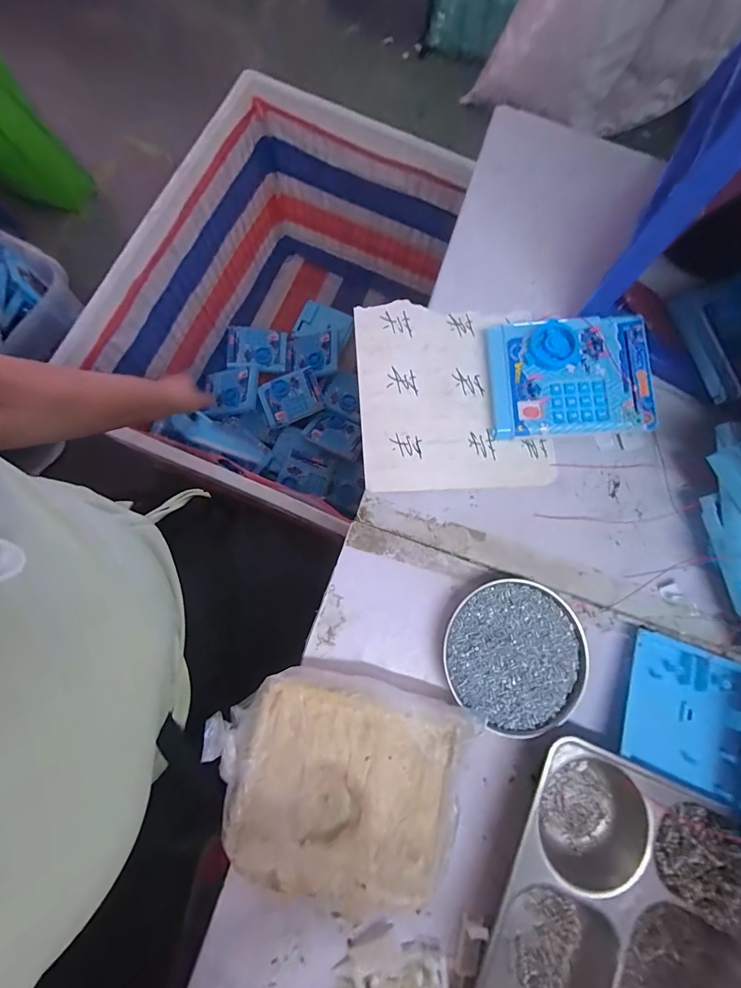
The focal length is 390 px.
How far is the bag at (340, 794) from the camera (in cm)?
32.6
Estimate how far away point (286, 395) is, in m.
1.040
